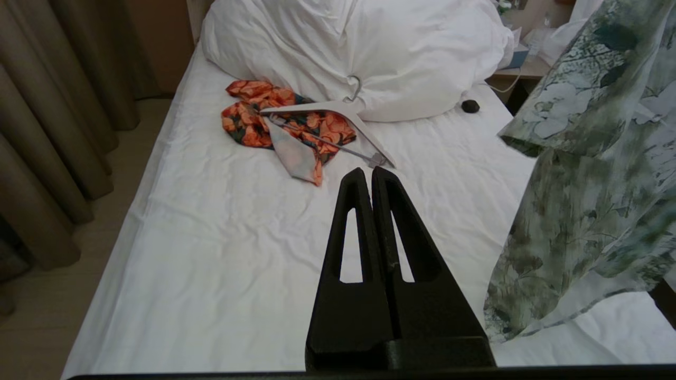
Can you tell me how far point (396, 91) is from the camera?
103.4 cm

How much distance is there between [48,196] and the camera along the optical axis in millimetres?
1257

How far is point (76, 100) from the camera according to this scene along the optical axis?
1420 millimetres

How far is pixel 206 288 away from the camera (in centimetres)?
66.9

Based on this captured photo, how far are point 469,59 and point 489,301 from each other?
0.826 meters

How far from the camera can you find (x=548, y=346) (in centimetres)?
64.6

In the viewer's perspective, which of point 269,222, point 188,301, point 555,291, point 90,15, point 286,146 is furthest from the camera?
point 90,15

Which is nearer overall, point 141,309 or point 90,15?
point 141,309

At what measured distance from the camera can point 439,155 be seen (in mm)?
1020

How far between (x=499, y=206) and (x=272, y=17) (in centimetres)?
88.5

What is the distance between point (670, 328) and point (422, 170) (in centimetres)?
63.4

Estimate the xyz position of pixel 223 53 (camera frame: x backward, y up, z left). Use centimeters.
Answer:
(-116.3, 48.7, 39.3)

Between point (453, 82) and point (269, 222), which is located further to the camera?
point (453, 82)

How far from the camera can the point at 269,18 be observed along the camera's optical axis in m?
1.076

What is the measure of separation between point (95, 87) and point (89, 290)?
961mm

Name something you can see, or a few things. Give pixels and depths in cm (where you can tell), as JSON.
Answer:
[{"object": "bunched duvet", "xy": [370, 47], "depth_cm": 100.0}, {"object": "orange-and-black garment", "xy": [264, 114], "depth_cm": 103.1}, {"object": "white hanger", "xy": [345, 107]}]

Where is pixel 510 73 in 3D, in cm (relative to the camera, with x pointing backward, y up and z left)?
(-161.5, 58.3, -82.9)

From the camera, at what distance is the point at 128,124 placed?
177.9cm
